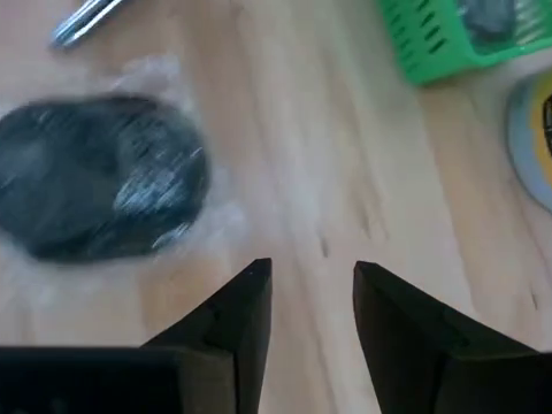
Q: Is the wrapped puck less than 20 centimeters from the gripper's fingertips? Reply YES or NO.
A: YES
